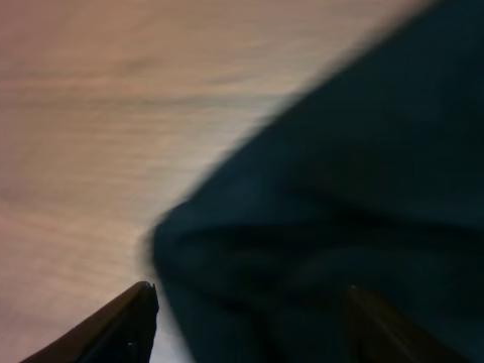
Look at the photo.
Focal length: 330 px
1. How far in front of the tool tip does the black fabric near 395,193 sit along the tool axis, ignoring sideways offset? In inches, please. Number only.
4.9
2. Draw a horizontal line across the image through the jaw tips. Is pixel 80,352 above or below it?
below
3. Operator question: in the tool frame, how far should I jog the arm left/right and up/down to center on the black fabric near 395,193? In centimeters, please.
right: 9.8, then down: 2.8
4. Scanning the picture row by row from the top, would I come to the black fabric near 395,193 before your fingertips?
yes
